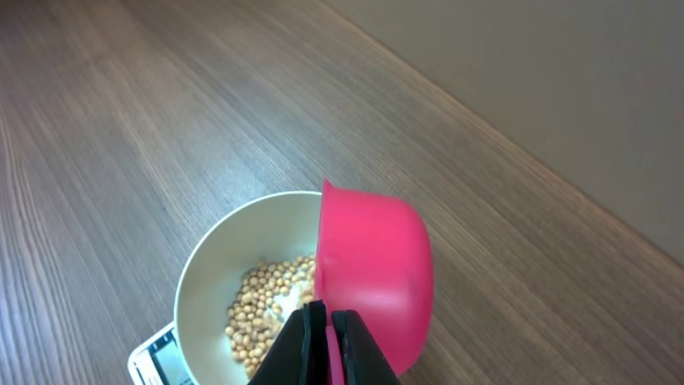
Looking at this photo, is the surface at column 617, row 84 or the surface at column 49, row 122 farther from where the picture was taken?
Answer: surface at column 49, row 122
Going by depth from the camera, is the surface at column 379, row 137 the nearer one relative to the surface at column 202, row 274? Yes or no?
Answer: no
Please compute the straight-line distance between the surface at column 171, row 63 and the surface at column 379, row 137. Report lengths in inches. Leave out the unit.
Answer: 13.1
